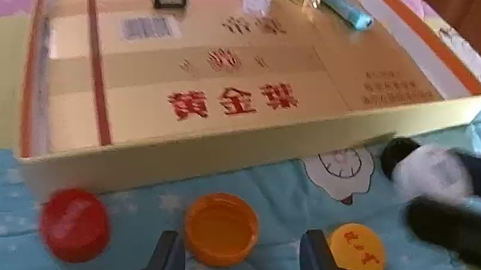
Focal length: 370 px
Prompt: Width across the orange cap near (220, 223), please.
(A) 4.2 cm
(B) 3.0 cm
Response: (B)

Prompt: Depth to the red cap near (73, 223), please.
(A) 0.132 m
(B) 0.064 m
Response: (A)

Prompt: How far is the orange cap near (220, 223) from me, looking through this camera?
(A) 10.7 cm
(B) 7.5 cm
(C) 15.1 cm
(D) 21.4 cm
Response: (C)

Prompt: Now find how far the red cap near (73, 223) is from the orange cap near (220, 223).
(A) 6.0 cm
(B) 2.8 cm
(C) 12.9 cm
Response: (A)

